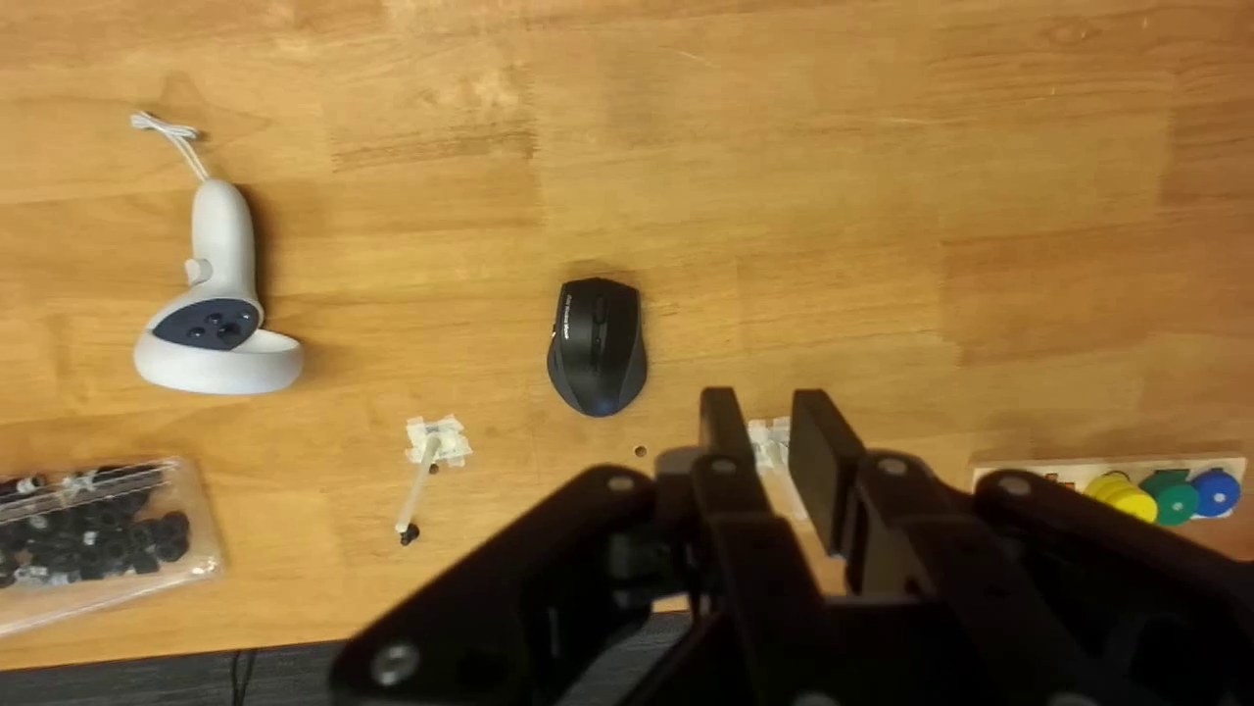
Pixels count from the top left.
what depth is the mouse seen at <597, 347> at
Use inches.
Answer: 19 inches
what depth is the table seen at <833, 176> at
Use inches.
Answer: 19 inches
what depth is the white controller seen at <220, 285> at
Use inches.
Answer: 18 inches
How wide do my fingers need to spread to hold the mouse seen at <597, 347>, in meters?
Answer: 0.07 meters
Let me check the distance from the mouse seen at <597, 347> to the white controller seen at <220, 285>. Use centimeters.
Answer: 24 centimeters
